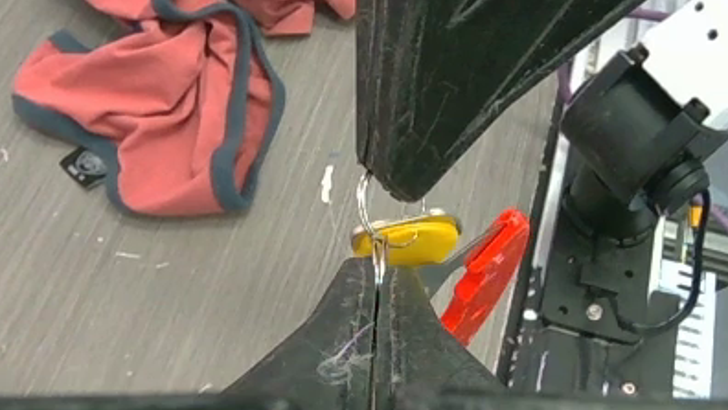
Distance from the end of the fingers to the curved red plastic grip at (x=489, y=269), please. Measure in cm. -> The fingertips are 6.5 centimetres from the curved red plastic grip at (x=489, y=269).
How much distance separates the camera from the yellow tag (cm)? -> Roughly 15.7 centimetres.
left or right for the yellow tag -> Right, that's it.
